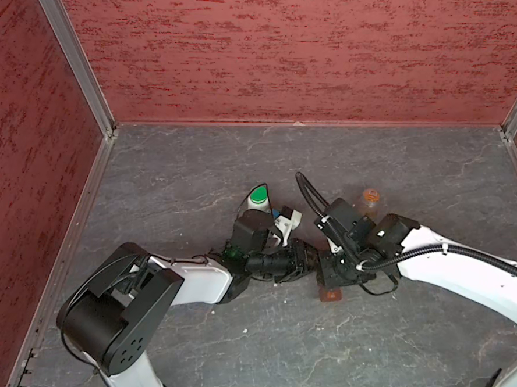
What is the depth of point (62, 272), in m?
0.99
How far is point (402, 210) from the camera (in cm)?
105.5
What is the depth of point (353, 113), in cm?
123.9
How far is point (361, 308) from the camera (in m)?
0.90
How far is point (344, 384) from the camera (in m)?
0.81
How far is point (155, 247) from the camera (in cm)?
98.9
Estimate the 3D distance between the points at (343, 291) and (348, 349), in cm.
11.9
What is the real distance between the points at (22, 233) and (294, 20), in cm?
76.3
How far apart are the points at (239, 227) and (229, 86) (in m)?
0.55
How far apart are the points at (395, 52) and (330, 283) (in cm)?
62.4
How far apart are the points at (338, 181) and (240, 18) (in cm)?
47.7
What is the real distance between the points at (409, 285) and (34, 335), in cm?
82.7
